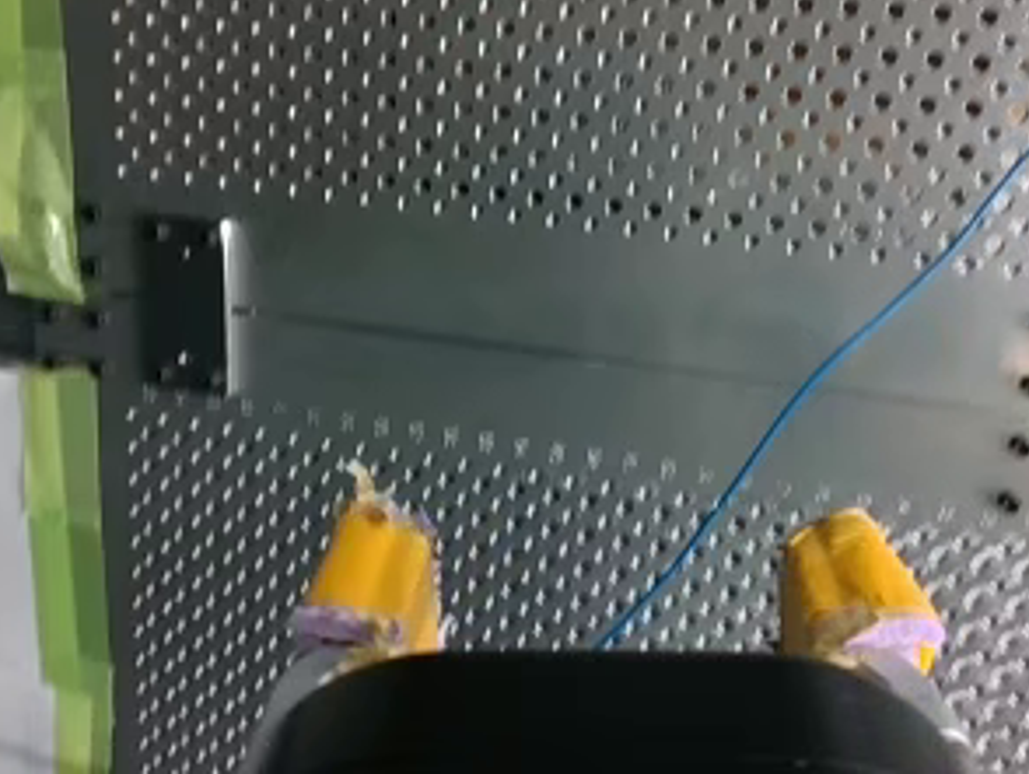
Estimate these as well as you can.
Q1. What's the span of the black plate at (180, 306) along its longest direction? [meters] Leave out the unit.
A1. 0.095

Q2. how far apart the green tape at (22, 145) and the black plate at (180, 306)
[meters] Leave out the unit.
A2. 0.121

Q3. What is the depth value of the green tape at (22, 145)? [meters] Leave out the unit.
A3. 0.575

